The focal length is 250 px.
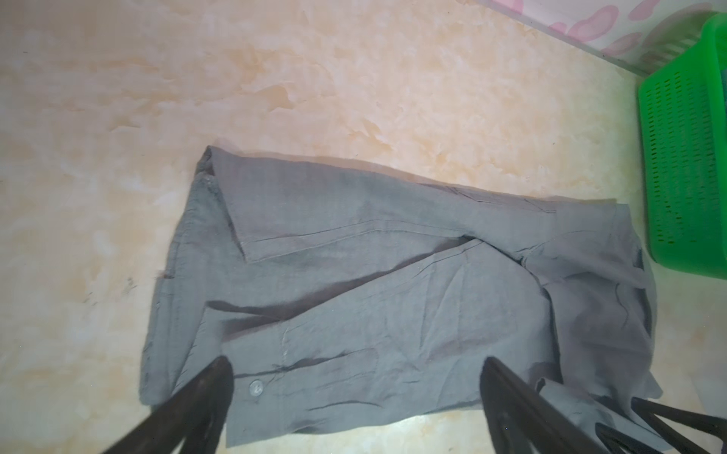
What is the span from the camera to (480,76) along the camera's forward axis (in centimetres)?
36.2

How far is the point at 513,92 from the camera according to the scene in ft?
1.227

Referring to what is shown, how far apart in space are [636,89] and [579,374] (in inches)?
18.38

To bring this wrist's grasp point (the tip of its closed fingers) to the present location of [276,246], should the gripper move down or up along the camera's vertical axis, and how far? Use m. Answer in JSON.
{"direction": "up", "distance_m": 0.033}

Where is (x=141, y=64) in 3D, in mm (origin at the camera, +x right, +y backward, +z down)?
(-213, -255, -153)

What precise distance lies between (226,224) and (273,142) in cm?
9.6

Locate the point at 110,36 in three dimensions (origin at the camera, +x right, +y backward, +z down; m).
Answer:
(-0.240, -0.250, -0.177)

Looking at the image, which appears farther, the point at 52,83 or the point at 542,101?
the point at 542,101

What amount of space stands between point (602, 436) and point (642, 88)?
1.689 feet

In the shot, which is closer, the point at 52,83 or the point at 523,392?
the point at 523,392

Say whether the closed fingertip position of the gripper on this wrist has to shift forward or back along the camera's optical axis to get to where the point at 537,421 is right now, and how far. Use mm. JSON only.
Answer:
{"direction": "back", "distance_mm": 29}

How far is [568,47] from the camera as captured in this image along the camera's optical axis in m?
0.413

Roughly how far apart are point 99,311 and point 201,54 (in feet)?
0.834

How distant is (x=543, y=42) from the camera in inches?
15.77

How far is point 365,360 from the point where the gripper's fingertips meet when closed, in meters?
0.199

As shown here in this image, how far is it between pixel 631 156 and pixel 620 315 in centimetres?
26.1

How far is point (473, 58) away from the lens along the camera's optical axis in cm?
36.1

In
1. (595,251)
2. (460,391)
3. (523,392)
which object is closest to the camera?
(523,392)

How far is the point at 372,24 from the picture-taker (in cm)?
32.6

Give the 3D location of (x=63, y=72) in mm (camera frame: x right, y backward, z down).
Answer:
(-272, -237, -136)

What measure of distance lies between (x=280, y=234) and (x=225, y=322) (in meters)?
0.094

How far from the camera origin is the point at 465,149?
344mm

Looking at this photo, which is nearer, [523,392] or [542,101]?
[523,392]

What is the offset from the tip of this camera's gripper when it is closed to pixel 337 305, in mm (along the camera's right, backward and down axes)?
(-16, -176, 27)

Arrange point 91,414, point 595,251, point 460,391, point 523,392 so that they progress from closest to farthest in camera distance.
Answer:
point 523,392, point 91,414, point 460,391, point 595,251

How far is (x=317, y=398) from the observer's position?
25.1 centimetres

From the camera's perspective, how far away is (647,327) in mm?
369
